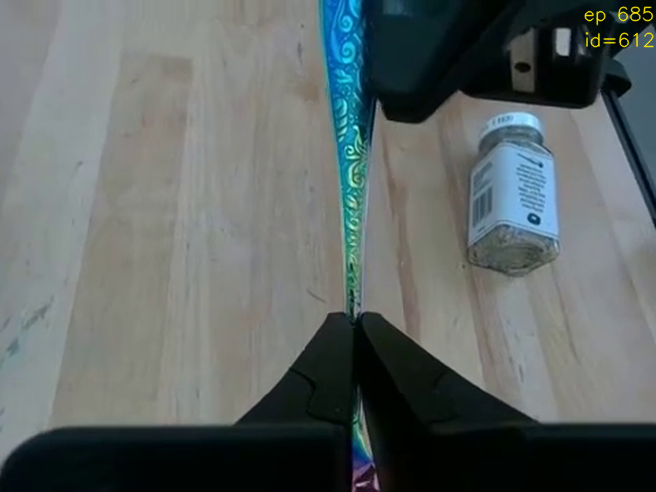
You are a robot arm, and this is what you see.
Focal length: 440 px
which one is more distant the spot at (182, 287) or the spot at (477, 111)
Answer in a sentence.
When the spot at (182, 287) and the spot at (477, 111) are compared by camera distance, the farther is the spot at (477, 111).
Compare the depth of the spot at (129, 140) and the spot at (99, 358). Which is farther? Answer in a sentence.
Of the spot at (129, 140) and the spot at (99, 358), the more distant from the viewpoint is the spot at (129, 140).
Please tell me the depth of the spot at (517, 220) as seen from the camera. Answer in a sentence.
The distance between the camera and the spot at (517, 220) comes out to 27.3 centimeters.
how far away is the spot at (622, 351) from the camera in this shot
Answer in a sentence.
The estimated depth of the spot at (622, 351) from the camera is 30.4 centimeters.
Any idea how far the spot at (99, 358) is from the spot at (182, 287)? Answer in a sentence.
Taking depth into account, the spot at (99, 358) and the spot at (182, 287) are 5.5 centimeters apart.
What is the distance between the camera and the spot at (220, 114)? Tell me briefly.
The camera depth at the spot at (220, 114) is 30.0 centimeters.
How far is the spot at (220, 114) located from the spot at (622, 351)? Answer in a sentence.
Measured point to point, the spot at (220, 114) and the spot at (622, 351) are 31.6 centimeters apart.
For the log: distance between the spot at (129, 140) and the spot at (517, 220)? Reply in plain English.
Straight-line distance, the spot at (129, 140) to the spot at (517, 220): 24.5 centimeters.
